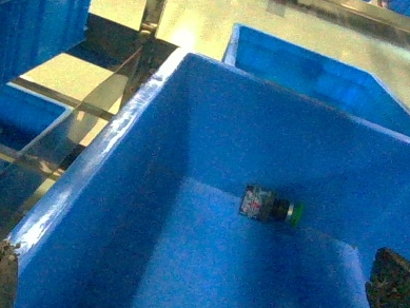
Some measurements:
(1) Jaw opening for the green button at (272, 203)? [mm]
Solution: about 40 millimetres
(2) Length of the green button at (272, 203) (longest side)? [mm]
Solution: about 80 millimetres
